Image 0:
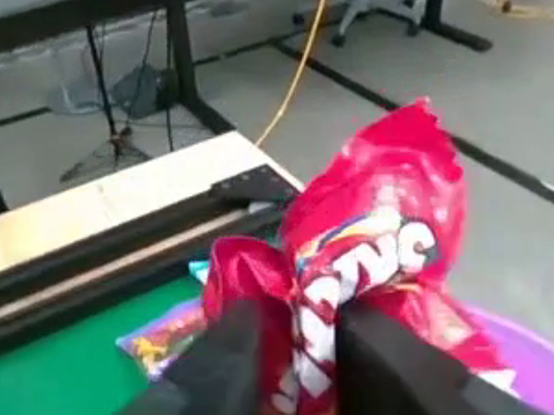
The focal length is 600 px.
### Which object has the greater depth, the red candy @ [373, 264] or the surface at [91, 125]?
The surface at [91, 125].

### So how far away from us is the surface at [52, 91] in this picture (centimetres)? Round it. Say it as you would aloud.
Two hundred seventy-two centimetres.

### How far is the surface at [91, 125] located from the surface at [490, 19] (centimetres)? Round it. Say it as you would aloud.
Two hundred seventeen centimetres.

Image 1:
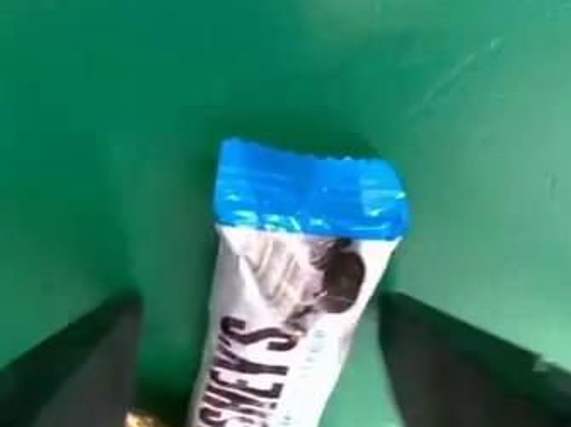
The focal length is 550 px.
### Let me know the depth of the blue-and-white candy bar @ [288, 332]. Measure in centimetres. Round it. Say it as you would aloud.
Ten centimetres.

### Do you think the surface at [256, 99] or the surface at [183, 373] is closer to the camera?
The surface at [256, 99].

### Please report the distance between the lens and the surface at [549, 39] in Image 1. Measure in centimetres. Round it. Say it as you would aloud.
Nine centimetres.

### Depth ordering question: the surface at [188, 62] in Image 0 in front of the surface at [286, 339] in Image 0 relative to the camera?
No.

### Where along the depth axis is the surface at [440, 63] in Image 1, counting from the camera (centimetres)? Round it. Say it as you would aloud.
Nine centimetres.

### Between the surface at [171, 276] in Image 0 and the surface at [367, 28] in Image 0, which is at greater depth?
The surface at [367, 28] in Image 0.

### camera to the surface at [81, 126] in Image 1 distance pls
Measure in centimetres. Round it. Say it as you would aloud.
Eight centimetres.

